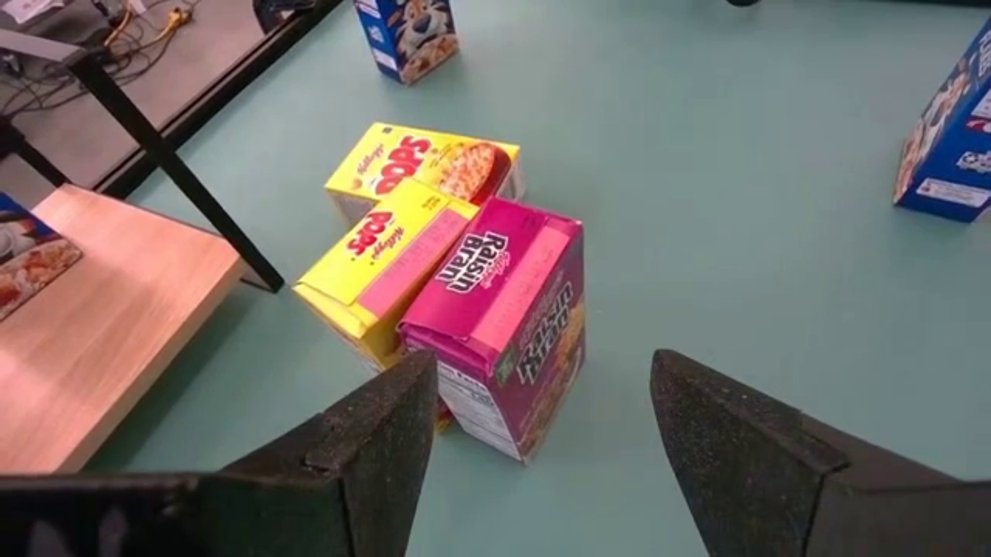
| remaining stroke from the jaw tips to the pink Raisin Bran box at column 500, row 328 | 6.1 centimetres |
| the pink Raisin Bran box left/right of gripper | left |
